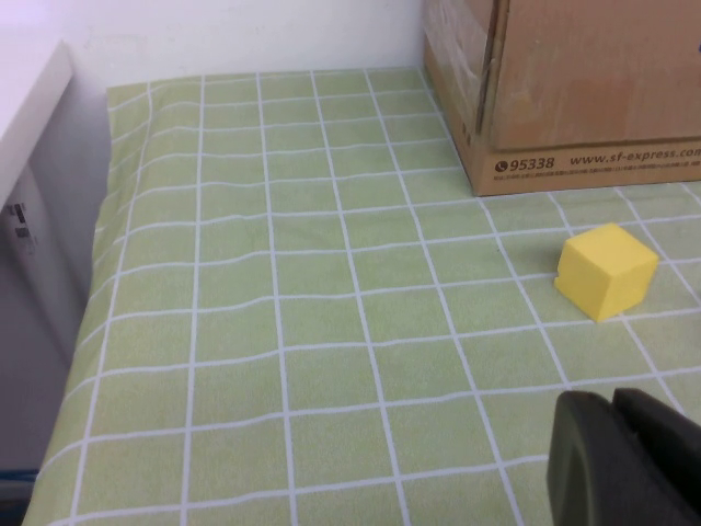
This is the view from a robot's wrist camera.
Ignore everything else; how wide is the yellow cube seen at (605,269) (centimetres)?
6 centimetres
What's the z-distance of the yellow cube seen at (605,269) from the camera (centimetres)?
36 centimetres
